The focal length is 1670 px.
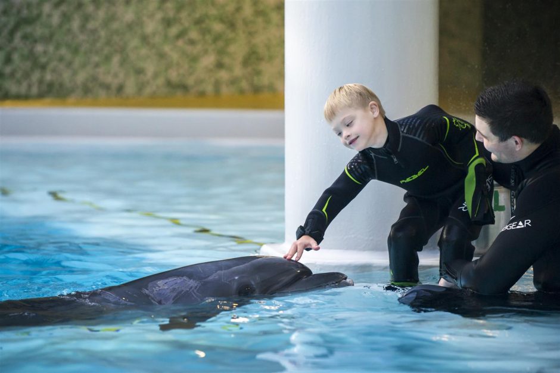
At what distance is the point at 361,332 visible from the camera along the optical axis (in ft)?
22.3

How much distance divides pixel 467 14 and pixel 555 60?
0.61 meters

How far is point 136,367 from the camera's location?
589 cm

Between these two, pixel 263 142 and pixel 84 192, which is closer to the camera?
pixel 84 192

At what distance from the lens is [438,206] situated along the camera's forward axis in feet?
27.5

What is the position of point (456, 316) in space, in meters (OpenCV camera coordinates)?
(0.74, 0.54, 6.96)

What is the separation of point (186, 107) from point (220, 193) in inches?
570

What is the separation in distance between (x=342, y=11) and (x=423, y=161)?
5.33 ft

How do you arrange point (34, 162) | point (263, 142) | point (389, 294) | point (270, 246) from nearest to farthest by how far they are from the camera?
point (389, 294) → point (270, 246) → point (34, 162) → point (263, 142)

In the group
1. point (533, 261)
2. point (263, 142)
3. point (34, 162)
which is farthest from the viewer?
point (263, 142)

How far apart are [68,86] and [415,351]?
25718 mm

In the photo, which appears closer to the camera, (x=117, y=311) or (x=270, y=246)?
(x=117, y=311)

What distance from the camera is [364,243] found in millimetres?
9523

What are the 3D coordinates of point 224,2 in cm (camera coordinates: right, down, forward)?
(-104, -347, 3159)

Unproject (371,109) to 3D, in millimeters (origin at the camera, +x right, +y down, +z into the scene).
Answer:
(426, -359, 7781)

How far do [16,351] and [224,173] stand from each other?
14018 millimetres

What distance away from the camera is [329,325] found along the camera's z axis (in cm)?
700

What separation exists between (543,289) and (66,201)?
934 cm

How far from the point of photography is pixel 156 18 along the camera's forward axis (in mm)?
31391

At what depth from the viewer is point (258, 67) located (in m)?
31.6

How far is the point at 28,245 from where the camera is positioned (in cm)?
1169

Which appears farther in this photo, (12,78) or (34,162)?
(12,78)

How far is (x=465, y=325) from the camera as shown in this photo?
6.77 m
